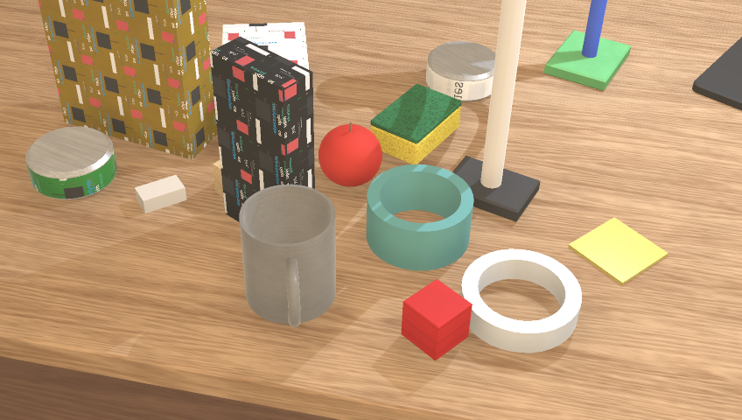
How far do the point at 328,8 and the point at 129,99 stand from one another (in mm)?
370

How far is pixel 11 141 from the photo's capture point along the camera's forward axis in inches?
40.64

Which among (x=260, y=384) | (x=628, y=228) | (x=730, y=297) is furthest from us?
(x=628, y=228)

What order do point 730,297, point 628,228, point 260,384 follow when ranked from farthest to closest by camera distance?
point 628,228
point 730,297
point 260,384

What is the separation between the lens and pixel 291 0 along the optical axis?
1.288m

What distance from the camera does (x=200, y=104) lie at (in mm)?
997

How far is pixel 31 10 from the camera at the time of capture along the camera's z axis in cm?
125.3

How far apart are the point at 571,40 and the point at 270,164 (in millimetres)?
506

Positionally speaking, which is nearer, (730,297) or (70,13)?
(730,297)

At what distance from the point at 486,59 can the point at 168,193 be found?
0.404m

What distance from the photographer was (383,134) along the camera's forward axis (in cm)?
101.4

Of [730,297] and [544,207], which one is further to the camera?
[544,207]

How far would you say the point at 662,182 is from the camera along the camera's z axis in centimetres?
100.2

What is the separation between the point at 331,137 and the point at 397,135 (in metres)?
0.082

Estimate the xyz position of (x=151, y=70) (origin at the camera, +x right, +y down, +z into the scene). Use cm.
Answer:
(-21.7, -13.8, 95.9)

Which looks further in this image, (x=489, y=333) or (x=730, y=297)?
(x=730, y=297)

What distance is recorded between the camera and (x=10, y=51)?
1.174m

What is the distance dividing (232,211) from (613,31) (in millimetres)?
587

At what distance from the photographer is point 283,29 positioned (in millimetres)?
1115

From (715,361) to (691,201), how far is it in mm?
216

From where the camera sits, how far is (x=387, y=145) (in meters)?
1.020

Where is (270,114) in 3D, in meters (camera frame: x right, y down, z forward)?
(-0.084, -0.081, 0.816)

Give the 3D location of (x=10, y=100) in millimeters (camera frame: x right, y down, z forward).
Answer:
(-406, -124, 1092)
